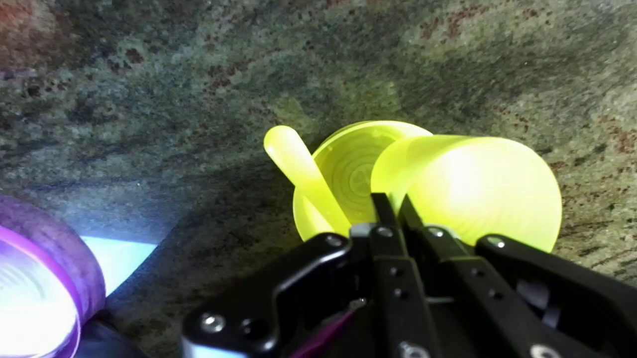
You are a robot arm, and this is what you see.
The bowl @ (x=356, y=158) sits 10.9 in from the camera.
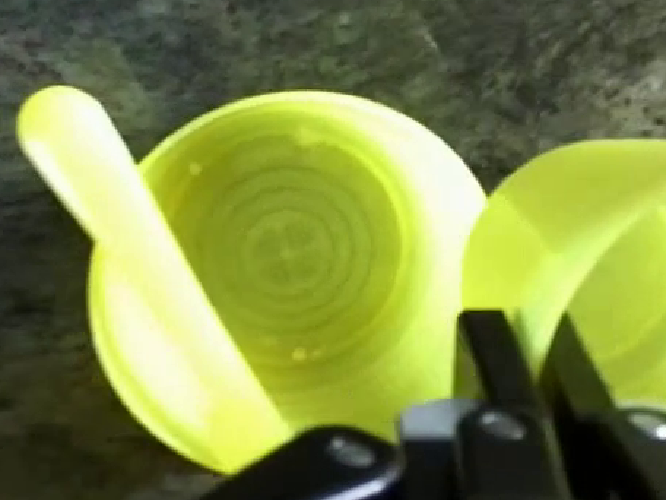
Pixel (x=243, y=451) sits 12.3 in from the camera.
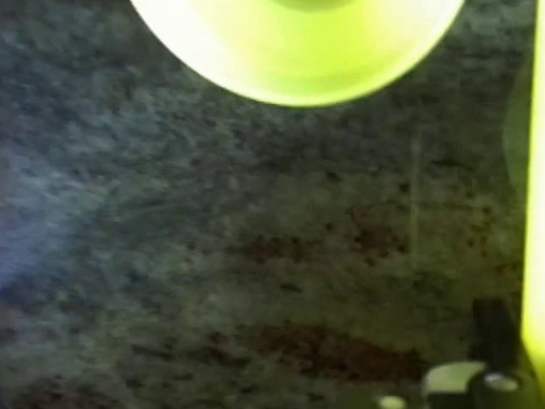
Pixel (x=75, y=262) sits 11.3 in from the camera.
